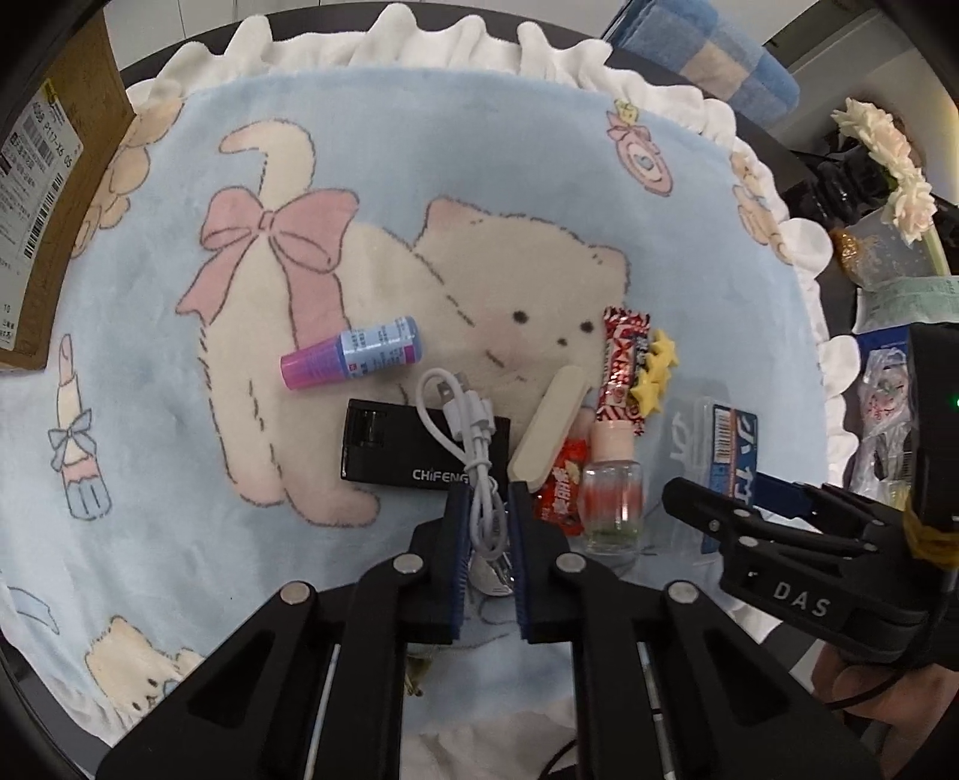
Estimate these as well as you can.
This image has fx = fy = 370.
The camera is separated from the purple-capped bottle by 13.1 cm.
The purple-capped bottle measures 1.9 cm across.
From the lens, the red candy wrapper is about 17.4 cm away.
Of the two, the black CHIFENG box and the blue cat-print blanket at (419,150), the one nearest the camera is the black CHIFENG box.
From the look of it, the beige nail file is 15.6 cm from the camera.
